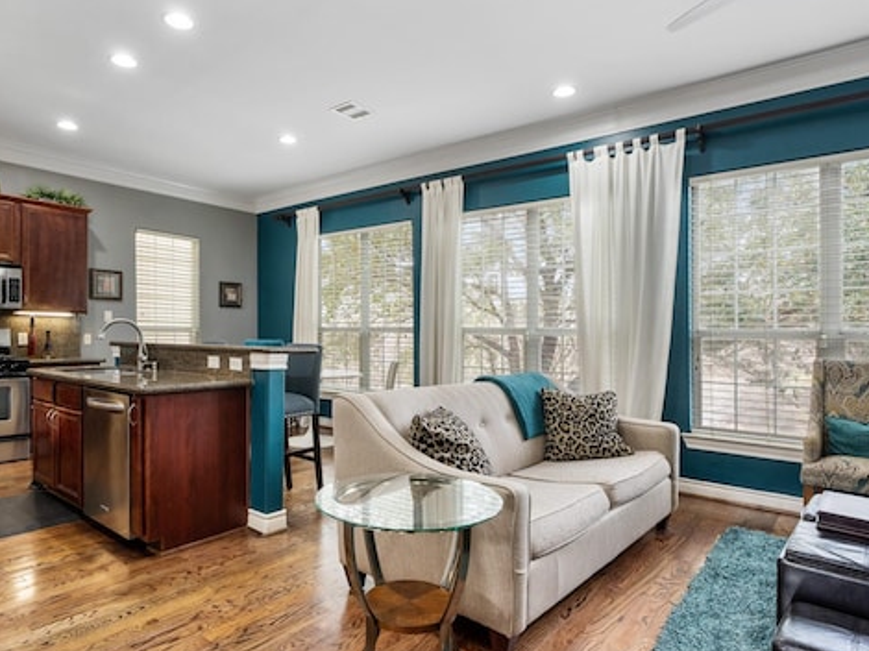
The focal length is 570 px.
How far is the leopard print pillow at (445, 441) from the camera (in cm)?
243.0
